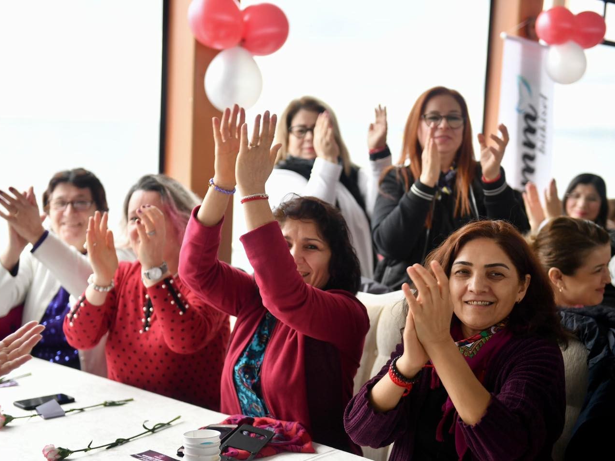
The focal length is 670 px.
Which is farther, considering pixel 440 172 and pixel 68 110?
pixel 68 110

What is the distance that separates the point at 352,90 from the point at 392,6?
807 mm

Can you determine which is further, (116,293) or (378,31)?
(378,31)

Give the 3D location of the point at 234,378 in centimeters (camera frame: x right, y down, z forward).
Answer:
(-20, 42, 190)

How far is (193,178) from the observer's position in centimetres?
392

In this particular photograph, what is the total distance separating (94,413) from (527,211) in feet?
7.68

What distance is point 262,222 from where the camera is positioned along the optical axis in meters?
1.67

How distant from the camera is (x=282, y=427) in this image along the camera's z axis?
1.60m

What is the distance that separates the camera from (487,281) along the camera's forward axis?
1530 millimetres

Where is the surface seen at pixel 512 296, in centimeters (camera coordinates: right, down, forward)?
(47, 15, 153)

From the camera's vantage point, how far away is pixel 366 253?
3281mm

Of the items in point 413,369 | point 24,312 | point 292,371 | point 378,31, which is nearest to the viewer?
point 413,369

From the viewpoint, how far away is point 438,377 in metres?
1.48

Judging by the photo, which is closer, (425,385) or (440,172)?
(425,385)

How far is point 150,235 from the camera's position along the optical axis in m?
2.07

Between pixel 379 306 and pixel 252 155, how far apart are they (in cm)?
76

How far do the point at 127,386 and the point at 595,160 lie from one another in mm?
6086

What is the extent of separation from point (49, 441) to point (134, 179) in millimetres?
2562

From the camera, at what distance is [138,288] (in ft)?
7.46

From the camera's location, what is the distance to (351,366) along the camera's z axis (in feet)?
6.22

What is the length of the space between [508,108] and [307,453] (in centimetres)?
443

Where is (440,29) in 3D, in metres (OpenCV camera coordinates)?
(1.10, -1.66, 5.57)

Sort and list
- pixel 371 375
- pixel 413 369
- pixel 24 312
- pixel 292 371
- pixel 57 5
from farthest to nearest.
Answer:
pixel 57 5
pixel 24 312
pixel 371 375
pixel 292 371
pixel 413 369
